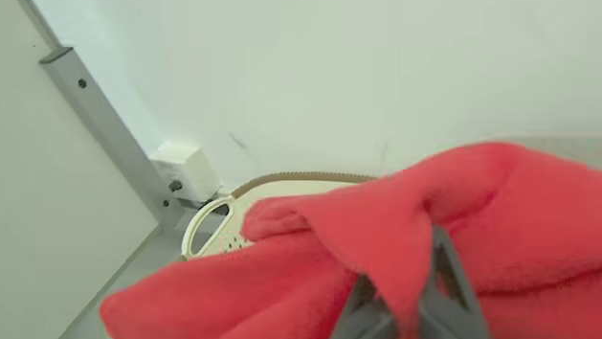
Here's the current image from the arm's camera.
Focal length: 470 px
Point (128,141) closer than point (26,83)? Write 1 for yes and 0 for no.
0
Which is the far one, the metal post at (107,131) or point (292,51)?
the metal post at (107,131)
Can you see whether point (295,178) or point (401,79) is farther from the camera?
point (295,178)
